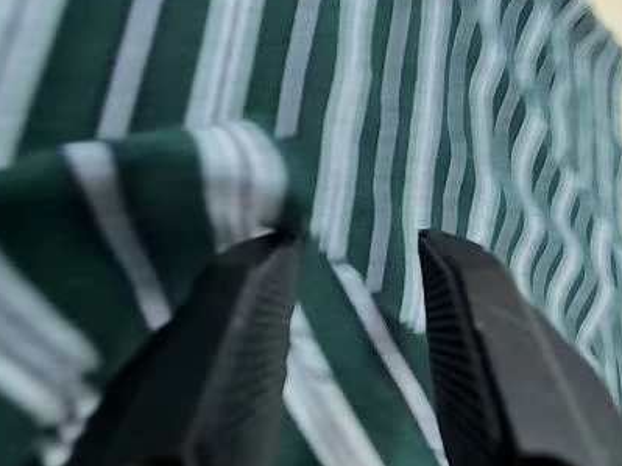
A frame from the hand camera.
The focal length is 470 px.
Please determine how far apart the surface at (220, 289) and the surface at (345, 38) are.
9.5 cm
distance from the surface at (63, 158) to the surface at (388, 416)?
10.2 cm
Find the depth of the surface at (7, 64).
8.6 cm
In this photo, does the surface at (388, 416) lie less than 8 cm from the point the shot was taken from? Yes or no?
no
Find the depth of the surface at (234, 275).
8.0 cm
